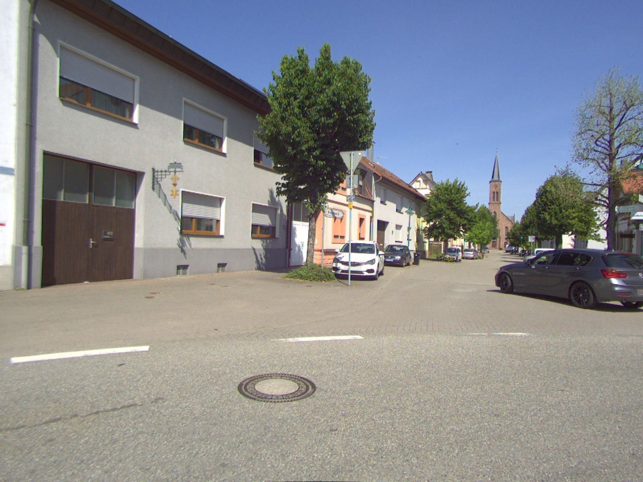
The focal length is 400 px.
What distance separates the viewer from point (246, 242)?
55.3 feet

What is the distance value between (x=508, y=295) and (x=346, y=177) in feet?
19.4

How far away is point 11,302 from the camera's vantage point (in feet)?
24.9

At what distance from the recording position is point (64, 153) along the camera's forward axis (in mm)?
9893

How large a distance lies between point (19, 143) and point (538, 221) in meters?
48.3

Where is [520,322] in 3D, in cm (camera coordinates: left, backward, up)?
(-382, -761, -151)

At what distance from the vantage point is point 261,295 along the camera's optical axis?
10078 millimetres

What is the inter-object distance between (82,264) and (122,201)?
2.43m

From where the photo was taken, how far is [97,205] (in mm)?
11109

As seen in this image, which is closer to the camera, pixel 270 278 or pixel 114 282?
pixel 114 282

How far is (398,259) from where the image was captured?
85.5 feet

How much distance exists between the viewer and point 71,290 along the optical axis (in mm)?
9400

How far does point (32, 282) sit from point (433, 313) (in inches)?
363

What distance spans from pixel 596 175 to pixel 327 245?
1593cm

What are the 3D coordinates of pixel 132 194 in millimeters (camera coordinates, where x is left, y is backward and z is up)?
(5824, -12141, 1364)

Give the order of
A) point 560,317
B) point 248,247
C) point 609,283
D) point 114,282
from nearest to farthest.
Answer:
point 560,317, point 609,283, point 114,282, point 248,247

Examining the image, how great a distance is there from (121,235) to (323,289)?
6.23m

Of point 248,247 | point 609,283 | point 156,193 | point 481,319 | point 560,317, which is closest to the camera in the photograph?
point 481,319

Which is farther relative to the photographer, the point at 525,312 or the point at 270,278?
the point at 270,278

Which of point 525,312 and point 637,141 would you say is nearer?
point 525,312

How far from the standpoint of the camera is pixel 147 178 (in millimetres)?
12140

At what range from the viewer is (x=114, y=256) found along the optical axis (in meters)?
11.6

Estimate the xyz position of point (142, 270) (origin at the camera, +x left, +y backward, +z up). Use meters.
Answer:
(5.46, -12.02, -0.86)
